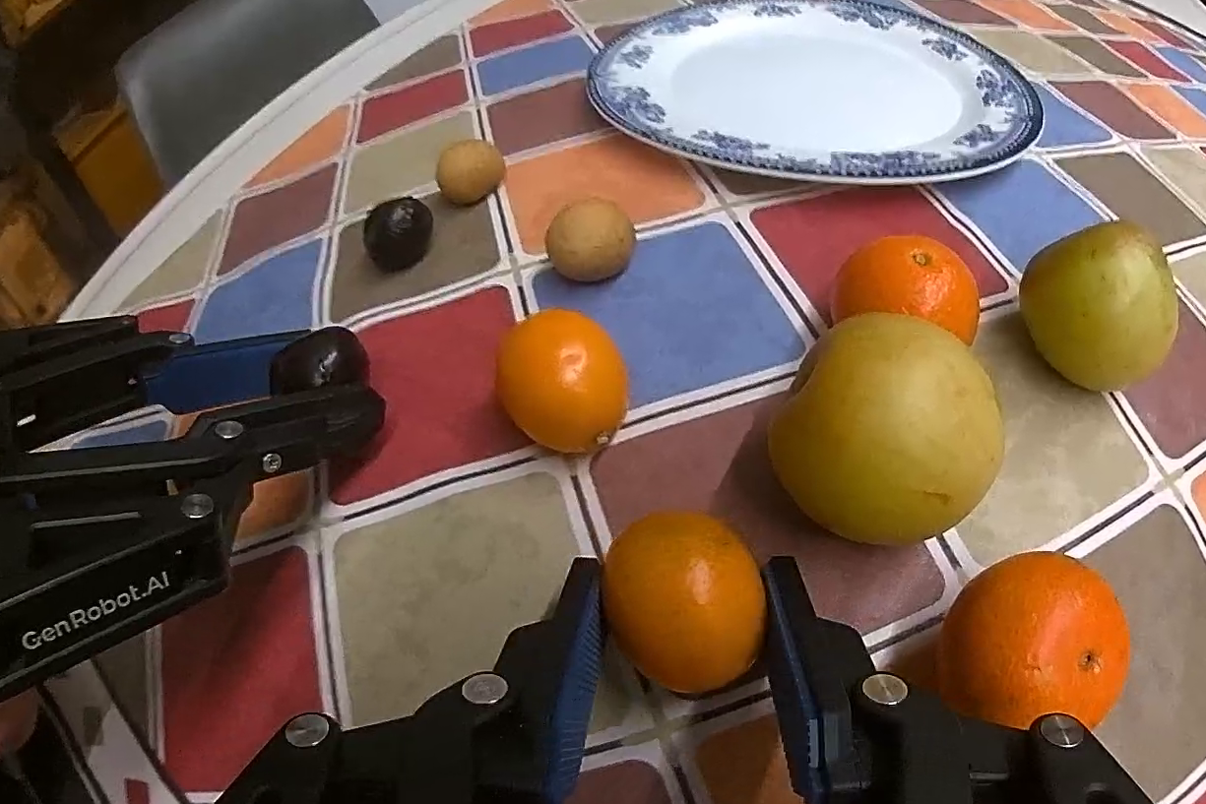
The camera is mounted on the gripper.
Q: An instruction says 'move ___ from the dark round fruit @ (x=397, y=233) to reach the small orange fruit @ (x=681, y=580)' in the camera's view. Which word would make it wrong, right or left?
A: left
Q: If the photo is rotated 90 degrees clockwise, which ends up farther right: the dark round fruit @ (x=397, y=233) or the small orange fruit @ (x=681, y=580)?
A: the dark round fruit
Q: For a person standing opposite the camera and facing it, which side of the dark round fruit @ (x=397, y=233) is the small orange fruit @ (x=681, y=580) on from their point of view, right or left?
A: left
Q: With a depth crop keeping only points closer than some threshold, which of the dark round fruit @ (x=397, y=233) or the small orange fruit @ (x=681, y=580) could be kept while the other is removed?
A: the small orange fruit
